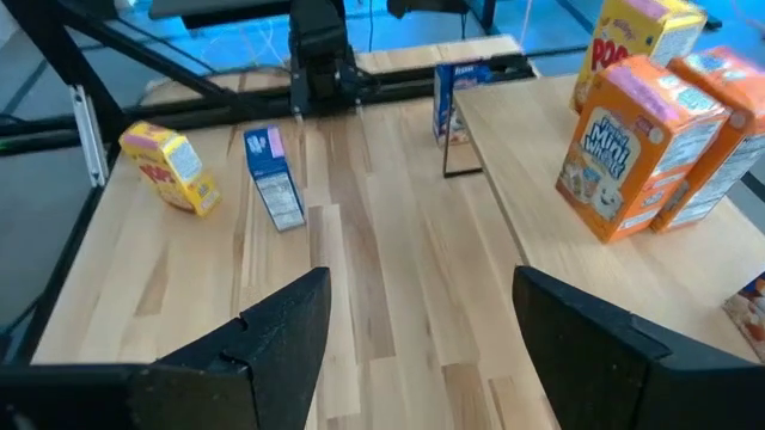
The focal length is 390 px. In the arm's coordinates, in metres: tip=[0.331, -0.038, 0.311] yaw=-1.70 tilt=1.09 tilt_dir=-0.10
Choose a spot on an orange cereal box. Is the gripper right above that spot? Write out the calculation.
Orange cereal box: pixel (732, 79)
Where the gripper would land: below the image
Gap right in the image: about 0.207 m
Gap up in the image: about 0.172 m
Image right, in the arm's axes = (cos(yaw), sin(yaw)) = (cos(-1.70), sin(-1.70)) = (-0.129, -0.992)
Image up, in the arm's axes = (-sin(yaw), cos(yaw)) = (0.992, -0.129)
Move = gap right * image right + gap up * image up = 0.207 * (-0.129, -0.992) + 0.172 * (0.992, -0.129) = (0.144, -0.228) m
Goal = tip + move = (0.331, -0.038) + (0.144, -0.228) = (0.475, -0.266) m
Length of the move = sqrt(0.144^2 + (-0.228)^2) = 0.270 m
Lined up (within 0.02 m)? 0.270 >= 0.02, so no
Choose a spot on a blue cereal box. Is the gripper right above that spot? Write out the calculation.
Blue cereal box: pixel (264, 148)
Where the gripper would land: below the image
Gap right in the image: about -0.169 m
Gap up in the image: about 0.301 m
Image right, in the arm's axes = (cos(yaw), sin(yaw)) = (cos(-1.70), sin(-1.70)) = (-0.129, -0.992)
Image up, in the arm's axes = (-sin(yaw), cos(yaw)) = (0.992, -0.129)
Move = gap right * image right + gap up * image up = -0.169 * (-0.129, -0.992) + 0.301 * (0.992, -0.129) = (0.320, 0.129) m
Goal = tip + move = (0.331, -0.038) + (0.320, 0.129) = (0.651, 0.091) m
Length of the move = sqrt(0.320^2 + 0.129^2) = 0.345 m
Lined up (within 0.02 m)? 0.345 >= 0.02, so no
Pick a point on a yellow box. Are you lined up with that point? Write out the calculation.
Yellow box: pixel (652, 28)
Where the gripper would land: below the image
Gap right in the image: about 0.198 m
Gap up in the image: about 0.263 m
Image right, in the arm's axes = (cos(yaw), sin(yaw)) = (cos(-1.70), sin(-1.70)) = (-0.129, -0.992)
Image up, in the arm's axes = (-sin(yaw), cos(yaw)) = (0.992, -0.129)
Move = gap right * image right + gap up * image up = 0.198 * (-0.129, -0.992) + 0.263 * (0.992, -0.129) = (0.235, -0.230) m
Goal = tip + move = (0.331, -0.038) + (0.235, -0.230) = (0.566, -0.268) m
Length of the move = sqrt(0.235^2 + (-0.230)^2) = 0.329 m
Lined up (within 0.02 m)? 0.329 >= 0.02, so no
